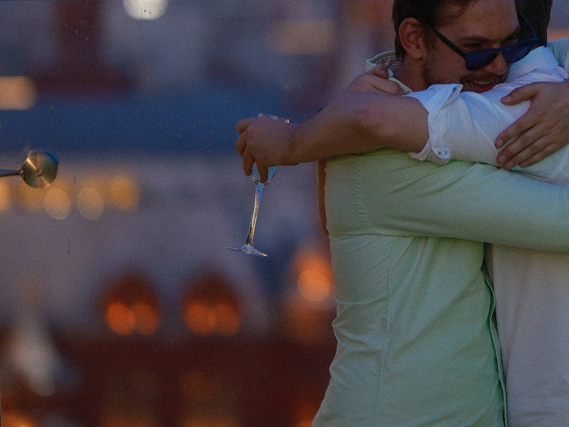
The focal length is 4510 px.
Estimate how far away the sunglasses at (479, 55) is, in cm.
690.7
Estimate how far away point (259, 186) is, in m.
6.788
